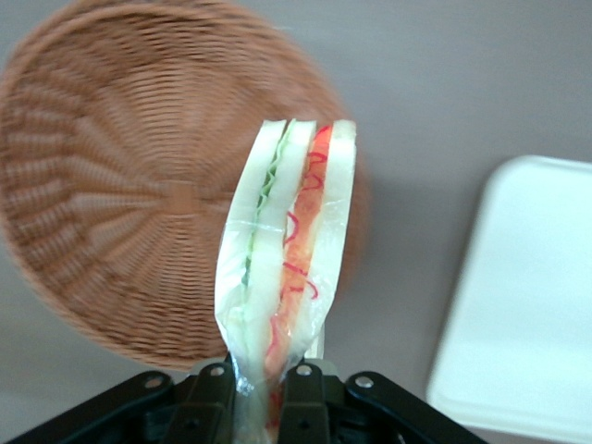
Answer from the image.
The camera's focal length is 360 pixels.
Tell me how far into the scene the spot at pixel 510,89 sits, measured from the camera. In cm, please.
27.9
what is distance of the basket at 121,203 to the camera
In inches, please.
12.6
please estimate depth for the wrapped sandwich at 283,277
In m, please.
0.133
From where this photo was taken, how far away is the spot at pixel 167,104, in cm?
29.0
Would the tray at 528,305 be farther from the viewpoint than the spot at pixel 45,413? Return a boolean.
false
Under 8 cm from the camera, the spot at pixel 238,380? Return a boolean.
false
